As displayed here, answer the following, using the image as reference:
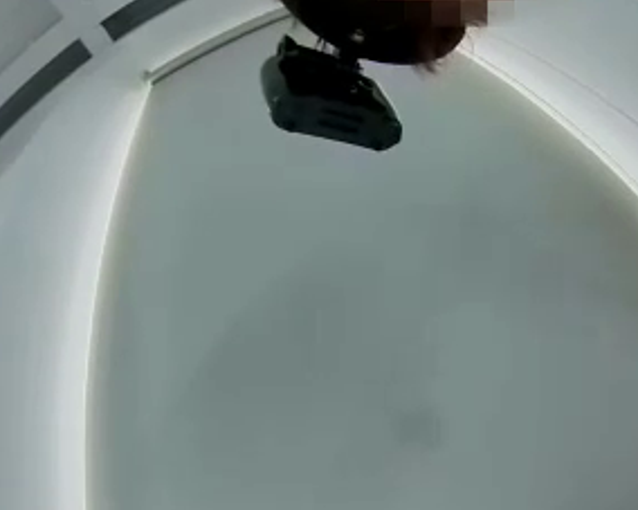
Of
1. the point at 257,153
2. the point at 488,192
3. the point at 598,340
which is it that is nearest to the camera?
the point at 598,340

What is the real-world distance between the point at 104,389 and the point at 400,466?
1.280ft

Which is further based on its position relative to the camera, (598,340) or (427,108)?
(427,108)

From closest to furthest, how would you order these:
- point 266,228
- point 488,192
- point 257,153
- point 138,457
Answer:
point 138,457 < point 488,192 < point 266,228 < point 257,153

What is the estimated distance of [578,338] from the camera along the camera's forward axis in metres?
0.24

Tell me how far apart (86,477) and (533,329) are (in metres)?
0.53

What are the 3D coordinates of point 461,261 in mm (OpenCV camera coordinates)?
(143, 1, 334)

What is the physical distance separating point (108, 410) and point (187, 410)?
134 mm

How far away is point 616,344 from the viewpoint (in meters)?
0.23

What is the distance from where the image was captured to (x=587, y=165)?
14.68 inches

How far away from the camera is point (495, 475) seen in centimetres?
19.5

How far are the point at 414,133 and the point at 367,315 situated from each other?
309 millimetres

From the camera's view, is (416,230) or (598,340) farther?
(416,230)

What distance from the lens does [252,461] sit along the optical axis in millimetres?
267

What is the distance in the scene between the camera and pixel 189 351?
0.38m

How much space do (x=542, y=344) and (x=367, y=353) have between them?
0.16 meters

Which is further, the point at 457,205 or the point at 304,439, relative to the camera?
the point at 457,205

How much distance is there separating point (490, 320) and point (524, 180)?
0.20m

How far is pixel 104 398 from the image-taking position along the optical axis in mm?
380

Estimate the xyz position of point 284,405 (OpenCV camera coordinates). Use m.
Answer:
(-0.035, 0.138, 0.294)

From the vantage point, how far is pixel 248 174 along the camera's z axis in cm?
57.2

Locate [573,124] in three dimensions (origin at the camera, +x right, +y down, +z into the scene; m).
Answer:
(0.335, -0.204, 0.414)

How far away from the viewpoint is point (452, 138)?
47.2cm
